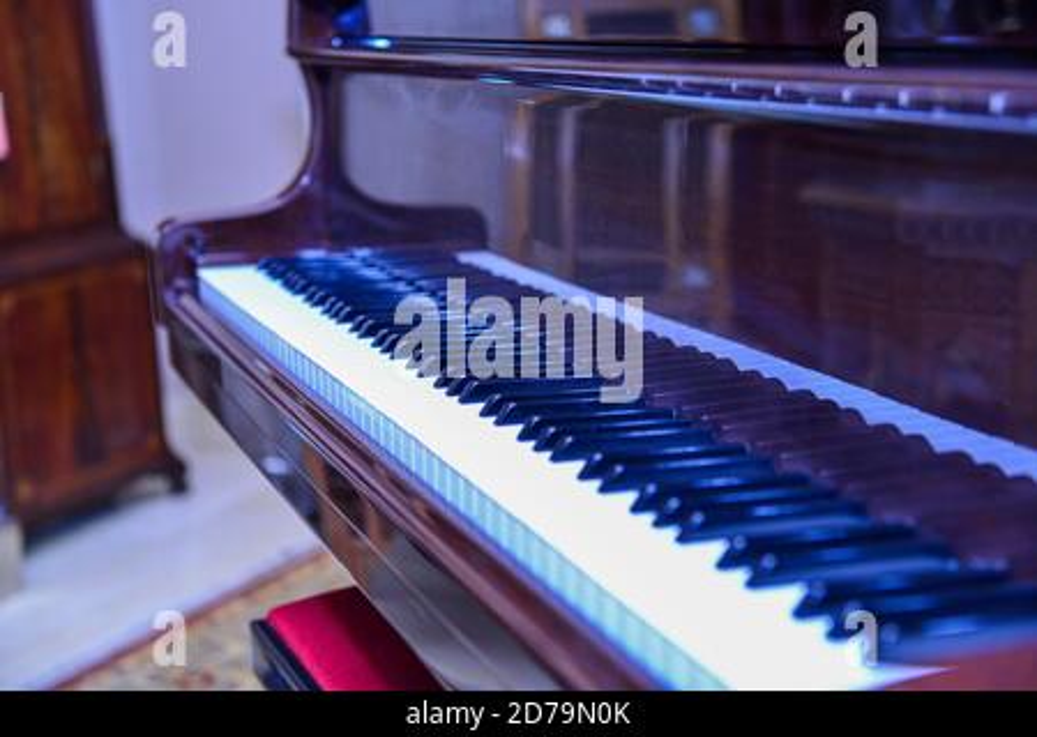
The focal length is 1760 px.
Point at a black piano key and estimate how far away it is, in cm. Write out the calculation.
Position in the image: (892, 586)
Edge pixels: (798, 604), (1005, 572)
Apparent size = sqrt((1005 - 798)^2 + (604 - 572)^2) = 209 px
Actual size ≈ 8.0 cm
Depth = focal length * actual size / apparent size = 1760 * 8.0 / 209 = 67.4 cm
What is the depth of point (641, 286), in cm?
90.5
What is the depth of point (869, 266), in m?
0.770
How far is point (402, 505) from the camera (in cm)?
82.6
